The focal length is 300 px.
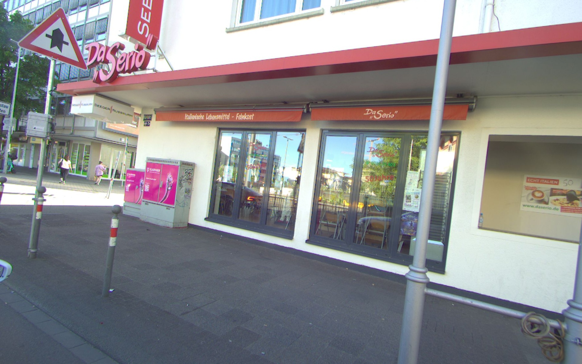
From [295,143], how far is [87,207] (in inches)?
367

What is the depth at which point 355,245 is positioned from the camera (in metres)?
5.97

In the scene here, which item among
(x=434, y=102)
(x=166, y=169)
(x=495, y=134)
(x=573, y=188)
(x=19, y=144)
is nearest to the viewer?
(x=434, y=102)

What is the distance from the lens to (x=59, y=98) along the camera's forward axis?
2767cm

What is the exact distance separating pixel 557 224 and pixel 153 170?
9509 millimetres

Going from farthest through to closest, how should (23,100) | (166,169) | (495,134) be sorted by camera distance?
(23,100), (166,169), (495,134)

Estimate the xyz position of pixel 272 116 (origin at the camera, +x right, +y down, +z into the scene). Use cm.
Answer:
(-43, -157, 660)

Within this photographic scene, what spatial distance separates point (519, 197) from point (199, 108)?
7.63 m

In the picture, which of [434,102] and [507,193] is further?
[507,193]

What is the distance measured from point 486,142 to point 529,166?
2.21m

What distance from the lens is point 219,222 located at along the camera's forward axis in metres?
7.70

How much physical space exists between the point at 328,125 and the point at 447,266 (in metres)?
3.42

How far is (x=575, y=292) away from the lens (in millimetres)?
4319

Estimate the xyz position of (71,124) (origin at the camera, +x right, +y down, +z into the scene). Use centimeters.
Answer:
(-1960, -557, 2649)

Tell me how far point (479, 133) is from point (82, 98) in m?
10.1

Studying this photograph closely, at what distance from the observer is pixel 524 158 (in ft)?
20.8

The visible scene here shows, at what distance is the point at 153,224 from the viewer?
8.13 metres

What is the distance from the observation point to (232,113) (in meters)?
7.16

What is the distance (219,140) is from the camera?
791cm

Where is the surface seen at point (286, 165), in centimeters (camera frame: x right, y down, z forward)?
(-35, -136, 1699)

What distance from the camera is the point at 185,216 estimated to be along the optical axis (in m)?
8.07

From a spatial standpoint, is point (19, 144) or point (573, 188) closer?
point (573, 188)

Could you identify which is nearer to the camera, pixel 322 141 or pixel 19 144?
pixel 322 141
